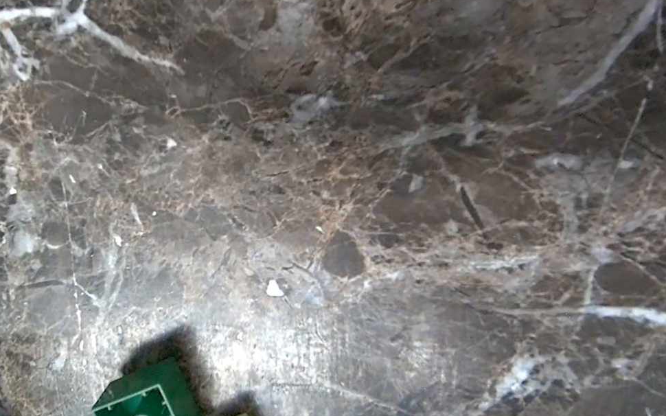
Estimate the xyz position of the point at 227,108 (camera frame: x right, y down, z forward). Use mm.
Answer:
(-41, -36, 172)

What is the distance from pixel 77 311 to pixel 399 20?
0.17 meters

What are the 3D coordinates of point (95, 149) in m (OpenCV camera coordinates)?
(-0.096, -0.022, 0.171)

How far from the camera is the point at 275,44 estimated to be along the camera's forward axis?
6.64 inches

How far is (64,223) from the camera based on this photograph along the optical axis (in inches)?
6.94

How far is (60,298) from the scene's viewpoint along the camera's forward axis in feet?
0.60

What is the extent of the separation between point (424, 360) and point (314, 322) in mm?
45

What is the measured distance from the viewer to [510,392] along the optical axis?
201 mm

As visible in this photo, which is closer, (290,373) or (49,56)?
(49,56)

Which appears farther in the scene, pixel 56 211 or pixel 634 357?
pixel 634 357

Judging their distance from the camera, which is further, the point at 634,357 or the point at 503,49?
the point at 634,357

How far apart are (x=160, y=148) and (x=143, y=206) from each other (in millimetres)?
24

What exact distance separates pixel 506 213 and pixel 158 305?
0.456ft

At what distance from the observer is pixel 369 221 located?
0.605 ft

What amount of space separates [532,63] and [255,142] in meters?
0.10

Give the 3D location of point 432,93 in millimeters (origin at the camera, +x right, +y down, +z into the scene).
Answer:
(34, -39, 176)

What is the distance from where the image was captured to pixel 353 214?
18.3cm

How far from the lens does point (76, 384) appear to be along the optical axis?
191 millimetres

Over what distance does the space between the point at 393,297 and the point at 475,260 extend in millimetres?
32

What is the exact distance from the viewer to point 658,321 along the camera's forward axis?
0.20m

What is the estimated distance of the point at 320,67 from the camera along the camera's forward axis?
0.563 ft
